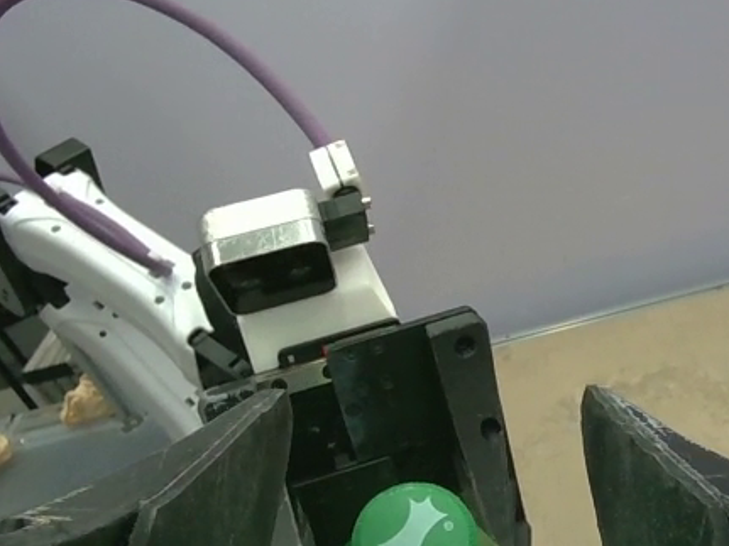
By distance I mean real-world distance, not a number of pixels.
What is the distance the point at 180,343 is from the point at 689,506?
35.8cm

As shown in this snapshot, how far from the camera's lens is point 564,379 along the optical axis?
73.3 cm

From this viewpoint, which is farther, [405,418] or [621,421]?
[405,418]

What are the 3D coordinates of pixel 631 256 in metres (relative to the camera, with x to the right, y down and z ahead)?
(0.337, -0.022, 0.812)

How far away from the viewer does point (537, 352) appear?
783 mm

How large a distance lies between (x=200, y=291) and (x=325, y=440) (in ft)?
0.542

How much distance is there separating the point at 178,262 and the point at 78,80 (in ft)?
1.234

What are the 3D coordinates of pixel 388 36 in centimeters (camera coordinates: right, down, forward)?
(2.5, -23.6, 68.2)

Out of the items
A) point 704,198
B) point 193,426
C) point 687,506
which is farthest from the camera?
point 704,198

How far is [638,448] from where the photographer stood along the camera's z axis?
0.312 ft

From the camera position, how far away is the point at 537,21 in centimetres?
67.0

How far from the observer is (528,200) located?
77.4cm

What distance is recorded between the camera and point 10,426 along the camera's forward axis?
0.994 meters

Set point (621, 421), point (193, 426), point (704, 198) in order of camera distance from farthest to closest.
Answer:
1. point (704, 198)
2. point (193, 426)
3. point (621, 421)

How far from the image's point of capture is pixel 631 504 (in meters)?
0.096

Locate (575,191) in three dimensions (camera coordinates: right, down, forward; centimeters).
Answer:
(24.9, -9.5, 76.8)

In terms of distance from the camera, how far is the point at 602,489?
0.117m

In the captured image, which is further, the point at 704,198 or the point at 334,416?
the point at 704,198

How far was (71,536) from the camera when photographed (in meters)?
0.072

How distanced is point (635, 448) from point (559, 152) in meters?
0.690

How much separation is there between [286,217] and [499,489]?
0.119 metres

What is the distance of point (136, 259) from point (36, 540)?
0.381 metres

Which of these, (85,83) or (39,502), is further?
(39,502)
